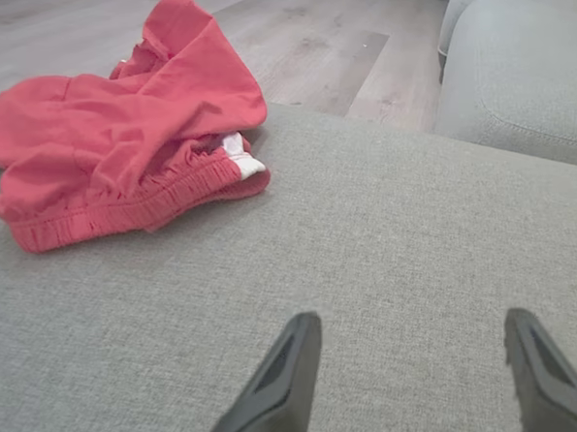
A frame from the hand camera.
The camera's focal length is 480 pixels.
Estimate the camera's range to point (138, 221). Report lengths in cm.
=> Somewhere near 26.8 centimeters.
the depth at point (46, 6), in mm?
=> Depth: 2111 millimeters.
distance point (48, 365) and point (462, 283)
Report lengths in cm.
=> It's about 19.8 centimeters.
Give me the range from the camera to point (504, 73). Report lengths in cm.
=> The depth is 74.8 centimeters.
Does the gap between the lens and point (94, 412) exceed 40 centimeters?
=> No.
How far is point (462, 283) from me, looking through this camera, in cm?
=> I'd say 25.1 centimeters.
